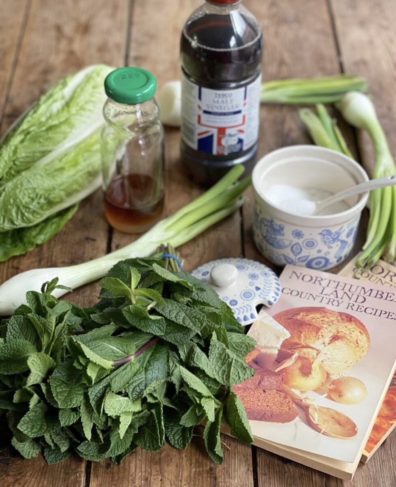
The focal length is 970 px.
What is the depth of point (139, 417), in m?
0.690
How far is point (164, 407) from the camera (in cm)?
71.1
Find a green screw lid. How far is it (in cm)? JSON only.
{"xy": [130, 85], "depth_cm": 78.4}
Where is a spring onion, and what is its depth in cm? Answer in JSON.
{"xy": [271, 93], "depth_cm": 100.3}
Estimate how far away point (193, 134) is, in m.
0.880
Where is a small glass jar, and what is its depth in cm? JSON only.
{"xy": [131, 150], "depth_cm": 88.6}
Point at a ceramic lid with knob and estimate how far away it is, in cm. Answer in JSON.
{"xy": [241, 285], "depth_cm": 79.5}
